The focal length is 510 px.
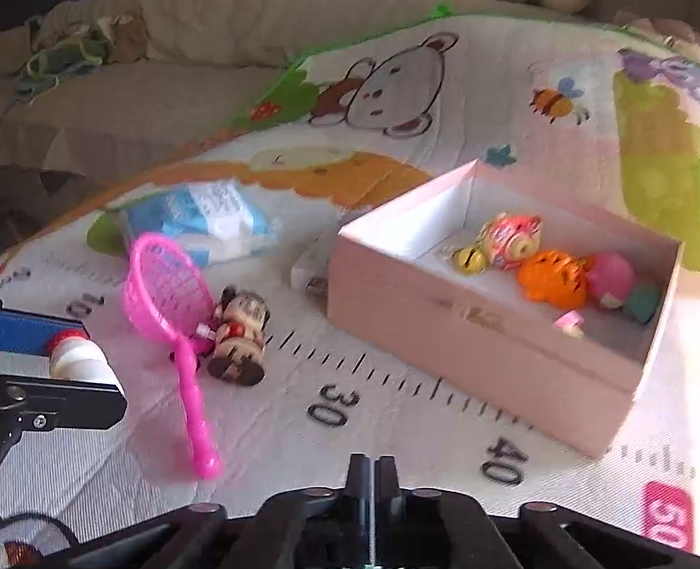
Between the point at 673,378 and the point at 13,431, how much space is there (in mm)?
384

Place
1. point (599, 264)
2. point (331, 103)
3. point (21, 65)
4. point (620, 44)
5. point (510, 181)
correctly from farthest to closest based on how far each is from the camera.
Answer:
point (21, 65) > point (331, 103) > point (620, 44) > point (510, 181) > point (599, 264)

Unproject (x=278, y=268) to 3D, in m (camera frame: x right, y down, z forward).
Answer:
(-0.056, -0.013, 0.405)

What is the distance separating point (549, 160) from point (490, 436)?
16.14 inches

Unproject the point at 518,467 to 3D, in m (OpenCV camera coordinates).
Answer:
(0.090, 0.096, 0.256)

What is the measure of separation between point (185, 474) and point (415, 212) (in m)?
0.249

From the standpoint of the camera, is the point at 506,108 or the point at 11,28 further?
the point at 11,28

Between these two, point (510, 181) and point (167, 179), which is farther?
point (167, 179)

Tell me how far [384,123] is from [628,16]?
890 millimetres

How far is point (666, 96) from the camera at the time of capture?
51.4cm

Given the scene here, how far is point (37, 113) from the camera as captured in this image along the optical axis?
121.4 cm

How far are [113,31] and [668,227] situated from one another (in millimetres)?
1815

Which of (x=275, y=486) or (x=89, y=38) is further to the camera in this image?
(x=89, y=38)

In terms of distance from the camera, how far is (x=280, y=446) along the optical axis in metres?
0.264

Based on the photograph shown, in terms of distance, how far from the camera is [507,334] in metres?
0.267

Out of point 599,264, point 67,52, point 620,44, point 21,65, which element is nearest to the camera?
point 599,264

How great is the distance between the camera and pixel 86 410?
0.469 ft

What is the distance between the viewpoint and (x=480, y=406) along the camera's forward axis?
293 millimetres

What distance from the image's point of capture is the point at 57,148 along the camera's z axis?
1147 mm

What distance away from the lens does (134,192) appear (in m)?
0.533

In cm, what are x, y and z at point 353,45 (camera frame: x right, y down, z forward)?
(0.3, -44.4, 89.3)

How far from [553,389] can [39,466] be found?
0.935 feet

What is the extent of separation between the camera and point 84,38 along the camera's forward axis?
4.944 ft
